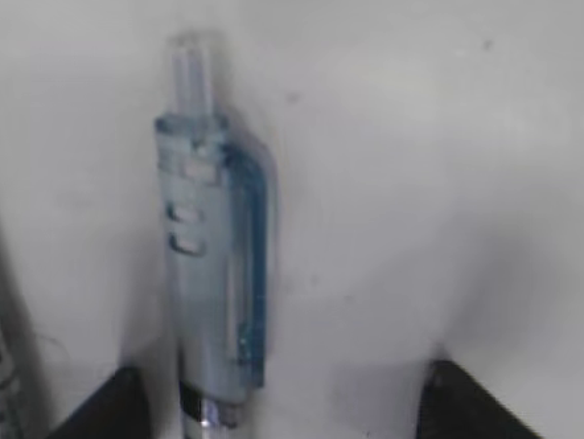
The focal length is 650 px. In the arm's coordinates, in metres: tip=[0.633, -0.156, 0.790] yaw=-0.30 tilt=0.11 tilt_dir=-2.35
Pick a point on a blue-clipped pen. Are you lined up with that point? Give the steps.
Blue-clipped pen: pixel (212, 355)
Spot straight below the gripper: (280, 384)
Offset right in the picture ≈ -0.011 m
Offset up in the picture ≈ 0.014 m
Picture right, in the arm's axes = (cos(yaw), sin(yaw)) = (cos(-0.30), sin(-0.30)) = (0.955, -0.296)
Picture up, in the arm's axes = (-sin(yaw), cos(yaw)) = (0.296, 0.955)
Move = offset right × picture right + offset up × picture up = -0.011 × (0.955, -0.296) + 0.014 × (0.296, 0.955) = (-0.006, 0.017) m
Goal = tip + move = (0.633, -0.156) + (-0.006, 0.017) = (0.627, -0.139) m
Distance to move = √((-0.006)² + 0.017²) = 0.018 m
Lined up (within 0.02 m)? 0.018 < 0.02, so yes
